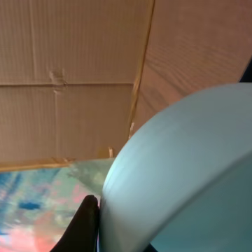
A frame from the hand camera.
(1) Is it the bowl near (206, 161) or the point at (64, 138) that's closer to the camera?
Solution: The bowl near (206, 161) is nearer the lens.
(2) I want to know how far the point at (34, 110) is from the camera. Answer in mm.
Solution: Depth: 463 mm.
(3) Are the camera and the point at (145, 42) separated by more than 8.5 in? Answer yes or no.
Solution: Yes.
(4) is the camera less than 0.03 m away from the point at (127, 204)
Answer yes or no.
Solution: No.
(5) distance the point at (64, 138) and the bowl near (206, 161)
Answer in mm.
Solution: Straight line: 492 mm.
